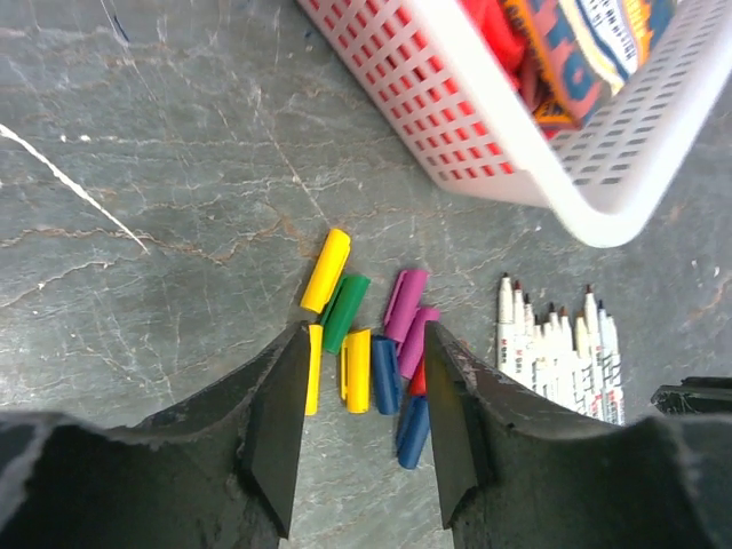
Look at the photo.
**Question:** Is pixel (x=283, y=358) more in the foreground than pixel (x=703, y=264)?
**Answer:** Yes

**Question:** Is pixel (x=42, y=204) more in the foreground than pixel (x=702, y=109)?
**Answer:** Yes

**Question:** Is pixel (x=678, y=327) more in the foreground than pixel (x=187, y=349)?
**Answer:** No

